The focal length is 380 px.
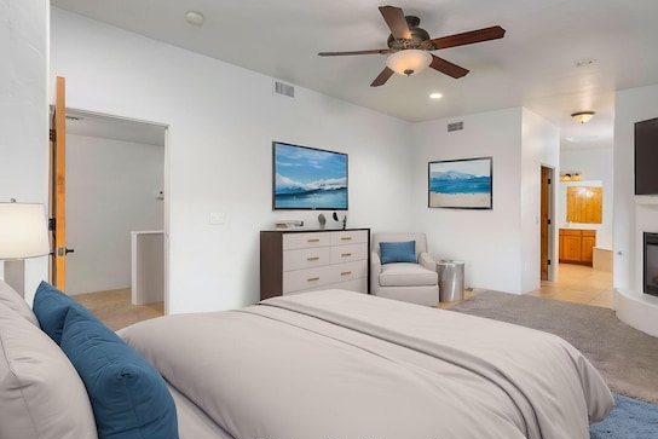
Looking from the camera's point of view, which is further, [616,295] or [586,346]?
[616,295]

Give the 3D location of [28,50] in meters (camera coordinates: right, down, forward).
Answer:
(-1.64, -0.92, 2.10)

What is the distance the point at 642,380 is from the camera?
2572 mm

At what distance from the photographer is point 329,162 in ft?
16.2

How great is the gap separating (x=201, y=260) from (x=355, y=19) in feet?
8.46

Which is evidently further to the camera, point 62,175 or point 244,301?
point 244,301

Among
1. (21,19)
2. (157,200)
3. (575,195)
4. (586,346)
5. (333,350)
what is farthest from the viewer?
(575,195)

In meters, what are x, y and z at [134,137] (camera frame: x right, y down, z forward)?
(-2.91, -1.24, 5.73)

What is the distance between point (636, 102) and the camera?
4439mm

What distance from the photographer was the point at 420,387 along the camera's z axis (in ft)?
3.53

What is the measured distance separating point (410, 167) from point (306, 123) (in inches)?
95.3

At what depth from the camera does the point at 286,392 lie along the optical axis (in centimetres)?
103

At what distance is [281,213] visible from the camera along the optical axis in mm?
4450

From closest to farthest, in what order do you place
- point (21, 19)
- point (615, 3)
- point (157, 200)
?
point (21, 19) < point (615, 3) < point (157, 200)

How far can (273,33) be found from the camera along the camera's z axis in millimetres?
3222

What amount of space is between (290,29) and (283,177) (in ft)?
5.56

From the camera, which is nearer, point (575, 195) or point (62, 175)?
point (62, 175)

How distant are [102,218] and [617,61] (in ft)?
22.6

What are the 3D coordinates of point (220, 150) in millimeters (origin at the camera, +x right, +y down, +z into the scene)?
(-1105, -706, 3882)

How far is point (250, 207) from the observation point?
4.15m

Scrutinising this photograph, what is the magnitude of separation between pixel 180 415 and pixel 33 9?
2.31 metres

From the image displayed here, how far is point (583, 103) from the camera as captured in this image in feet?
16.4

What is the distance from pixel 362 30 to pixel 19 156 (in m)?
2.54
